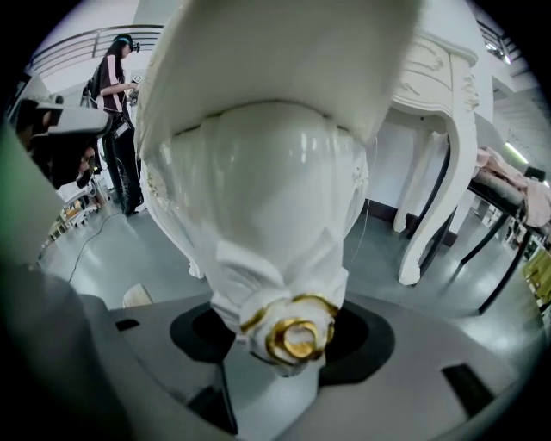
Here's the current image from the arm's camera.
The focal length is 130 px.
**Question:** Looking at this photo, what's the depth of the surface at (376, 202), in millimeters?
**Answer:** 664

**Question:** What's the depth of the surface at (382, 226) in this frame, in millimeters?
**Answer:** 606

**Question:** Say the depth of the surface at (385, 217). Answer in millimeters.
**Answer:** 657

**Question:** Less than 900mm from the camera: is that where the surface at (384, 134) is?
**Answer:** Yes.

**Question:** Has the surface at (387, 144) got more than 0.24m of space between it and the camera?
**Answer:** Yes.

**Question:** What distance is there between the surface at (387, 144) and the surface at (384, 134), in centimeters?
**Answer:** 5

